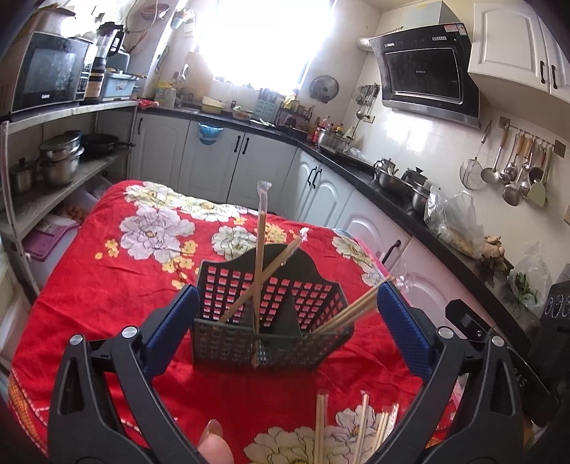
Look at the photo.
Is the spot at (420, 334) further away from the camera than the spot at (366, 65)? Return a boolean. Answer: False
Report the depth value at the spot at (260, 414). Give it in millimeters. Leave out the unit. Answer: 188
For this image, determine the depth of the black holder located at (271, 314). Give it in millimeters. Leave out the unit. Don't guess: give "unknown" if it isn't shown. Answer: 286
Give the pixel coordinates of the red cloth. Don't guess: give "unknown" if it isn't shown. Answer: (107, 286)
